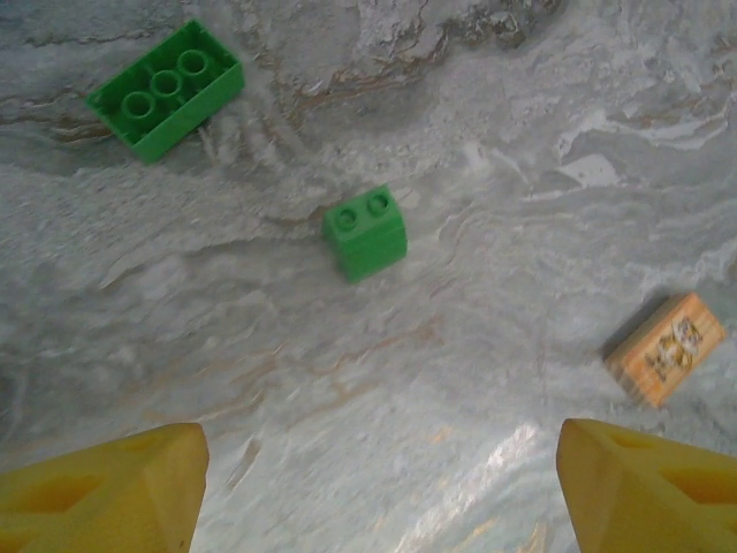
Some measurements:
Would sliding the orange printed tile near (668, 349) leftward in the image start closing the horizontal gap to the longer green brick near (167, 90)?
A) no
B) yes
B
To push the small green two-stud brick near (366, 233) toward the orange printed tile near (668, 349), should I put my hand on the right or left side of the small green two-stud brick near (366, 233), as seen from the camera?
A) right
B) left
B
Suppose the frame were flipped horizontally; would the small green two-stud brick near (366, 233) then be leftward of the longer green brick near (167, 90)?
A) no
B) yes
B
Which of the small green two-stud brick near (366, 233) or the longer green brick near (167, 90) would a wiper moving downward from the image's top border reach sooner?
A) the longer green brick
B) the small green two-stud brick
A
